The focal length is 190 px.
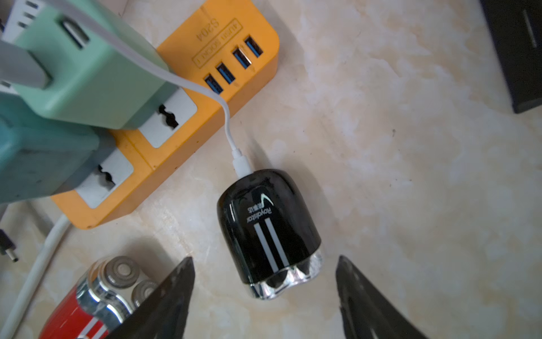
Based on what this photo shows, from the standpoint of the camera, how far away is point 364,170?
0.144 m

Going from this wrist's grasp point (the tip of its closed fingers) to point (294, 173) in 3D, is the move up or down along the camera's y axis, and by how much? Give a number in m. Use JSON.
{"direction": "up", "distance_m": 0.043}

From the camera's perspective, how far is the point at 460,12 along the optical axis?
143 millimetres

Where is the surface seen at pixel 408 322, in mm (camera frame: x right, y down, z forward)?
(46, 48, 61)

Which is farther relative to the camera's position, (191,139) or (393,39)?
(393,39)

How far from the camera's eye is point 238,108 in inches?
5.42

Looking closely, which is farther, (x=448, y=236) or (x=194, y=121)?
(x=448, y=236)

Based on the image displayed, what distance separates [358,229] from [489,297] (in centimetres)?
11.4

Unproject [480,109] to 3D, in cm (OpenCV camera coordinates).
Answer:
(16.5, -3.8, 14.5)

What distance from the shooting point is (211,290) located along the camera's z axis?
0.474 feet

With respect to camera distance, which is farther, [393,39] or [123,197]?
[393,39]

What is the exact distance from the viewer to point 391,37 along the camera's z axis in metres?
0.143

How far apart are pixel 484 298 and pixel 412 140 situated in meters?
0.128

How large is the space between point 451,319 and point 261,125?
203 millimetres

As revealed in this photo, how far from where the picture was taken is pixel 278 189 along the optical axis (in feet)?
0.375

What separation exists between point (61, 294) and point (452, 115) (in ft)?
1.058

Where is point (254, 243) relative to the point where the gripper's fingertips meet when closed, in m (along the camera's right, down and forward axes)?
(-0.006, -0.008, 0.012)

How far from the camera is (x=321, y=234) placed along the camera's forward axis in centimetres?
14.5

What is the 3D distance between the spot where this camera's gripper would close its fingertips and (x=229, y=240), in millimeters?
29

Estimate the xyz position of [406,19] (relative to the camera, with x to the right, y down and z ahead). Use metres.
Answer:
(0.108, -0.100, 0.143)

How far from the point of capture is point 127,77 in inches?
3.07

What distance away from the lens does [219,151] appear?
142 millimetres

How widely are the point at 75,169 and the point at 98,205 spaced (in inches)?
0.98

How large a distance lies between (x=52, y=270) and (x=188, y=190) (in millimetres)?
118

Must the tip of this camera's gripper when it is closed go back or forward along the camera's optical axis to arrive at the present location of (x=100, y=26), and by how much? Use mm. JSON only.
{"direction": "back", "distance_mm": 34}
